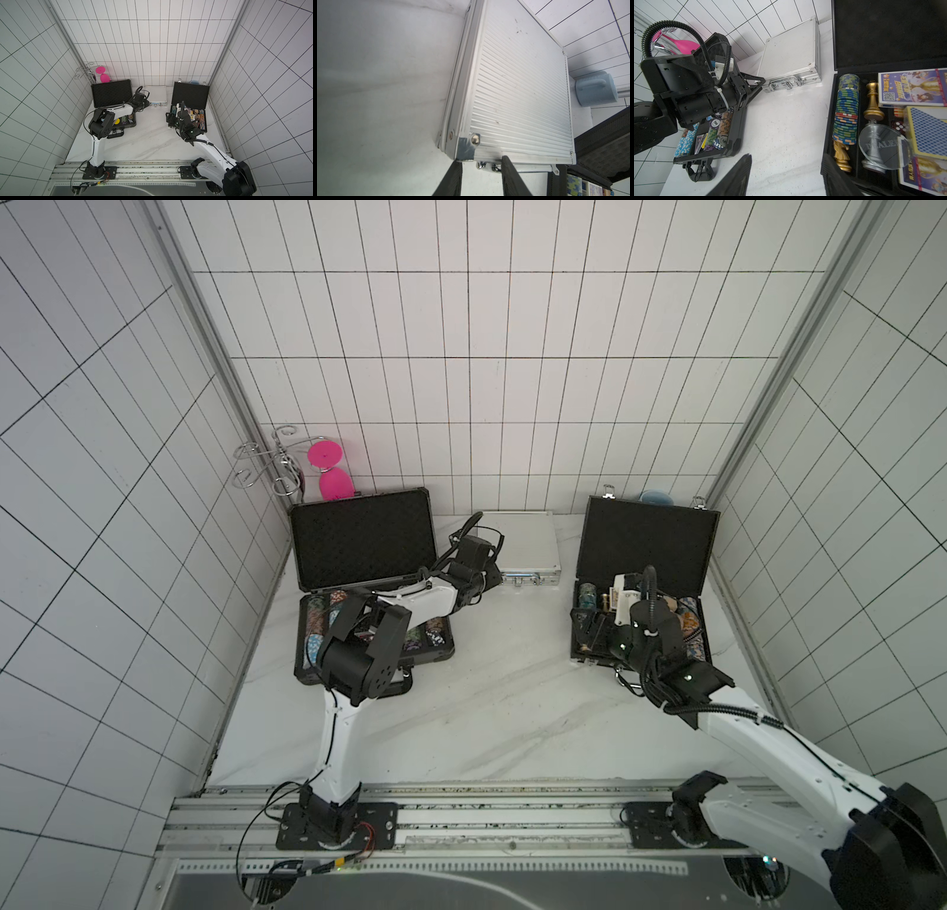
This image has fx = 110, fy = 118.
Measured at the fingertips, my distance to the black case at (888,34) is 274 millimetres.
